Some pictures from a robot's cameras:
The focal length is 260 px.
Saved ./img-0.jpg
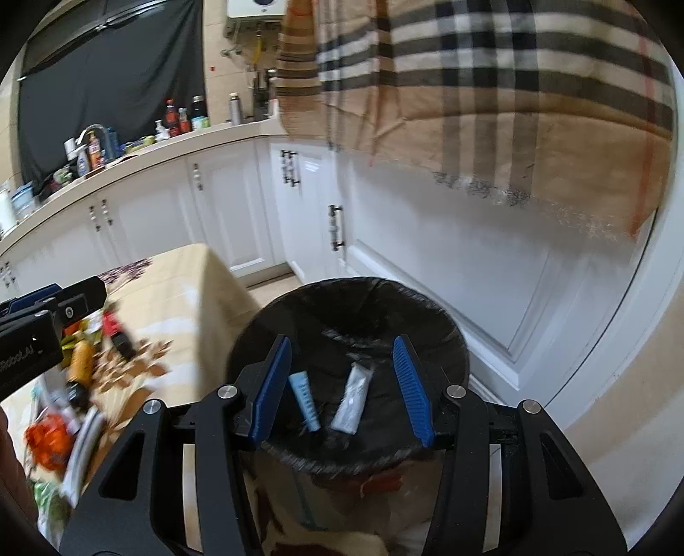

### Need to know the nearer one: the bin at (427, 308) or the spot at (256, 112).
bin at (427, 308)

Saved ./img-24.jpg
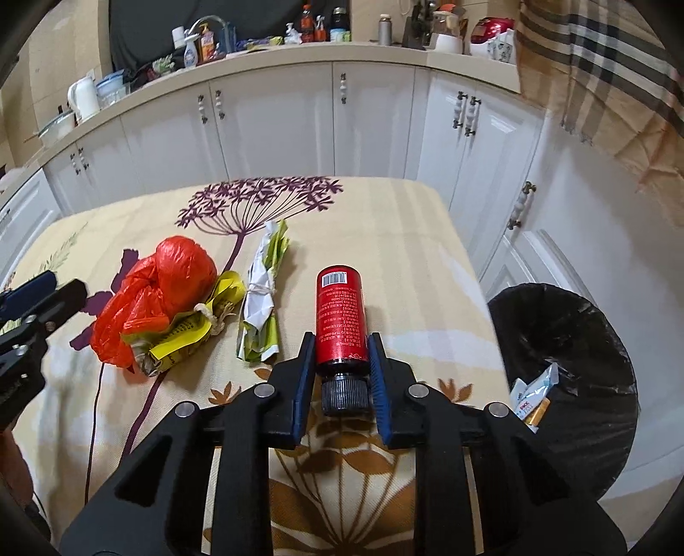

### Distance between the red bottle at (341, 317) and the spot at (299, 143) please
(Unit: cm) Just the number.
93.8

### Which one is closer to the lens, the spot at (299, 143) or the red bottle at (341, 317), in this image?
red bottle at (341, 317)

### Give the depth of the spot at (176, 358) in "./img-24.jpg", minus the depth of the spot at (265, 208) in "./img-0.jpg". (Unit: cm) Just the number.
-99.0

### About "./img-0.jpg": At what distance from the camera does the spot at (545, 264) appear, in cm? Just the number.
21.9

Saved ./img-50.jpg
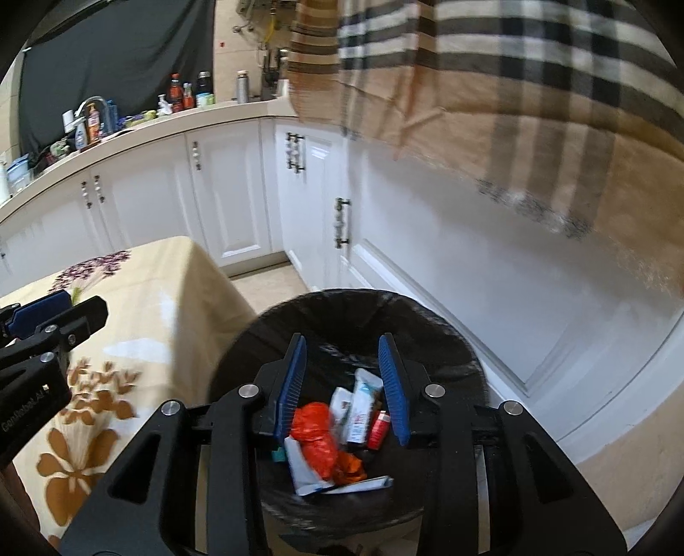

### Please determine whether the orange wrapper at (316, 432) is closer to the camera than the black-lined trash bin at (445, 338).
Yes

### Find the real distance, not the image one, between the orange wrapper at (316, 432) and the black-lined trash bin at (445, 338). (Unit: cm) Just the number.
17.3

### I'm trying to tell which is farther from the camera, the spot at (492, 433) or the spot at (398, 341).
spot at (398, 341)

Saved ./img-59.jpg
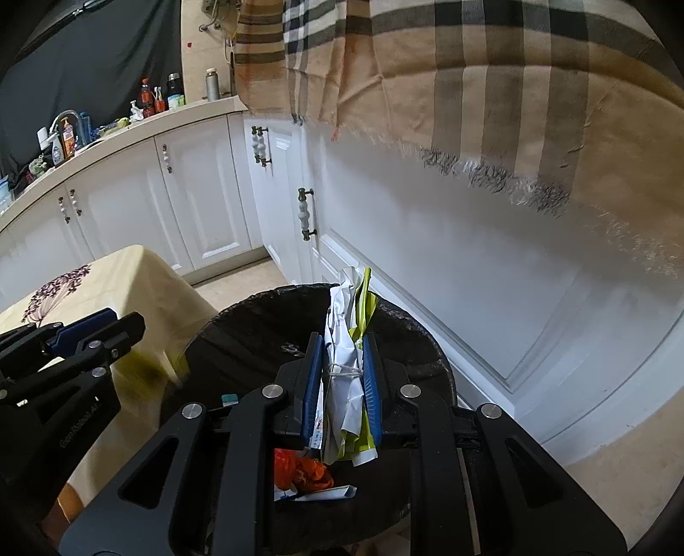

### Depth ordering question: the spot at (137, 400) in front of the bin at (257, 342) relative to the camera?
Yes

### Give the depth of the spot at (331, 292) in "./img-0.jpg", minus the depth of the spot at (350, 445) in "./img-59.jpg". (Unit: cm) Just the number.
29.6

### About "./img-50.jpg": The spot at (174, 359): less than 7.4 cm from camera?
No

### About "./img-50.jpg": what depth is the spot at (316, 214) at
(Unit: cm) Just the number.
71.1

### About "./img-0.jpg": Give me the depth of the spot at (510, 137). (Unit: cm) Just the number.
16.9

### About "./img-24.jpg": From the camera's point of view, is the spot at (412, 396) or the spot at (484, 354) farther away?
spot at (484, 354)

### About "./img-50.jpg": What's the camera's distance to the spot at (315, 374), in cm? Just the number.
32.4

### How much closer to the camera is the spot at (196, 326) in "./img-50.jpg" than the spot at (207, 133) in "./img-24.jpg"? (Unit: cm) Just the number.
55.4

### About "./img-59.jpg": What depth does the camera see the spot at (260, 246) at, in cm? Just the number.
119.4

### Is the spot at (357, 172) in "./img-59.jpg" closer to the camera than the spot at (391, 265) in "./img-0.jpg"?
Yes

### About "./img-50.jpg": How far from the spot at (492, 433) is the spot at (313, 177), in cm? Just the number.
69.0

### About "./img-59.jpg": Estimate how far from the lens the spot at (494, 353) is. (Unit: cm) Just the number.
24.1

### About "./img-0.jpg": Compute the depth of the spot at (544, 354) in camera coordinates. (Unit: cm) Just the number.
24.1

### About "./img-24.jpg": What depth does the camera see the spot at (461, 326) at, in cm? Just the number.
14.2

